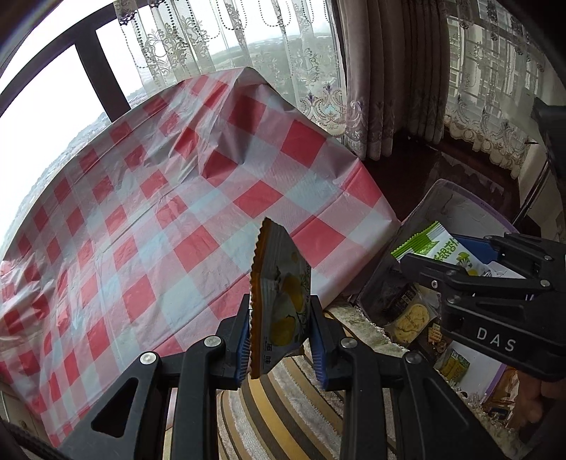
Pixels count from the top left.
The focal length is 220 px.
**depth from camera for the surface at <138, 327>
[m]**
Approximately 0.228 m.

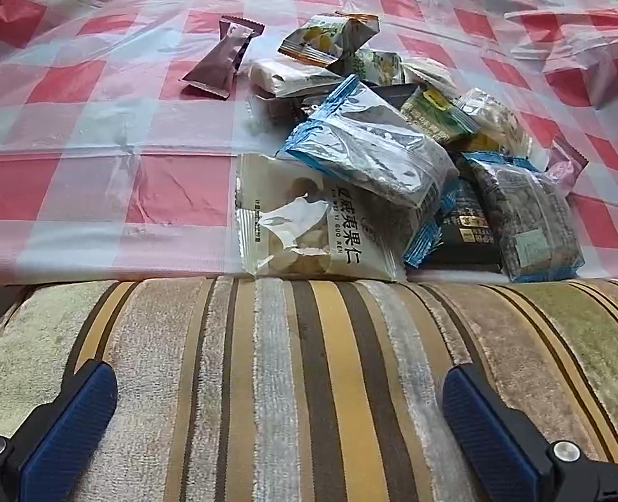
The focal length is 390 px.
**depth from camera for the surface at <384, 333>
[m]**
Approximately 0.131 m.

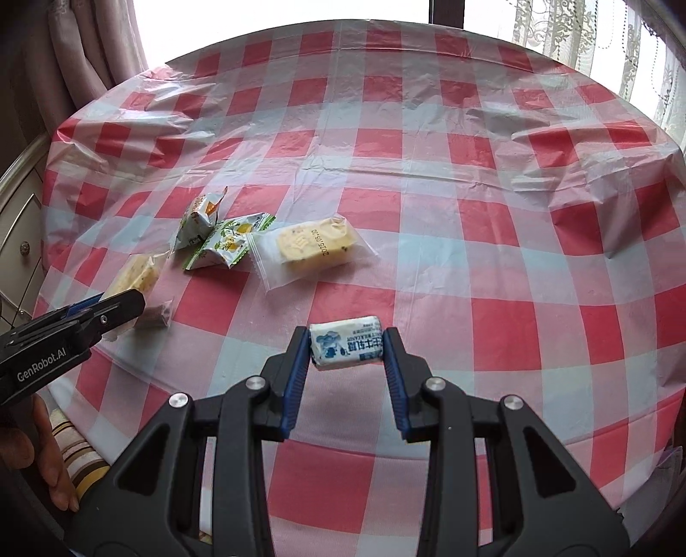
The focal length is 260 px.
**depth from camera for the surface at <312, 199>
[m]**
Approximately 0.243 m.

